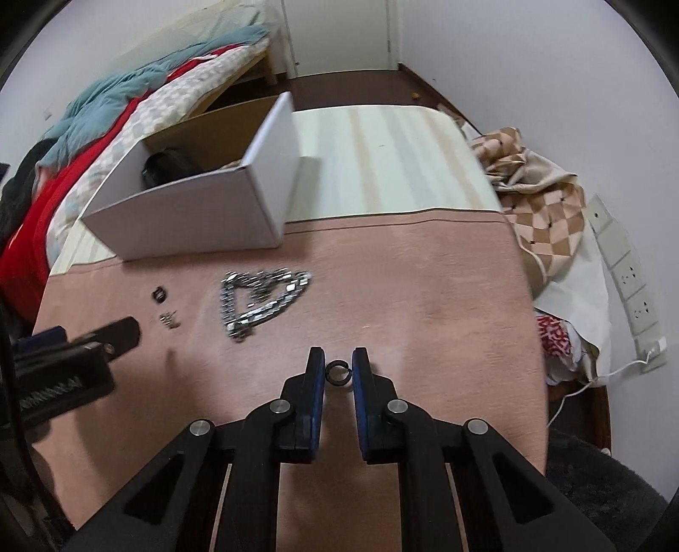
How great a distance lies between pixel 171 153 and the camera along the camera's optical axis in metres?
0.197

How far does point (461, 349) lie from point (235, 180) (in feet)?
0.506

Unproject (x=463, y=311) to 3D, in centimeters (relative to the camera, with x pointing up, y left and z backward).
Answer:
(-1.4, -7.5, -14.4)

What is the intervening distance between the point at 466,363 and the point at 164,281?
8.63 inches

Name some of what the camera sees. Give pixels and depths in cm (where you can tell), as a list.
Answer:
- silver chain [262,297]
- striped cloth [382,161]: 21.6 cm
- checkered bag [543,200]: 45.2 cm
- small dark ring [338,372]

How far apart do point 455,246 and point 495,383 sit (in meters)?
0.094

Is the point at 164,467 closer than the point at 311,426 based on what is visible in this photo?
Yes

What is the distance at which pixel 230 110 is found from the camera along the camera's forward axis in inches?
7.12

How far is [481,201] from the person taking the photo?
7.29 inches

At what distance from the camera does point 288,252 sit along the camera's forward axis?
174mm

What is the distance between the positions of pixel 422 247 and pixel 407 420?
12.6cm

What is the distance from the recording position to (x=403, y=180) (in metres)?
0.201

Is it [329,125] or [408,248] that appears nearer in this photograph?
[408,248]

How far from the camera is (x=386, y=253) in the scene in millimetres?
167

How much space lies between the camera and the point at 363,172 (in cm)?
21.0

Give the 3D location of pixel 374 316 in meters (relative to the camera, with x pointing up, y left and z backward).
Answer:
(-0.016, -0.021, -0.148)

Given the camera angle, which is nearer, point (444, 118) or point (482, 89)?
point (444, 118)

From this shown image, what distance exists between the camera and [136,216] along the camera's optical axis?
14.0 cm
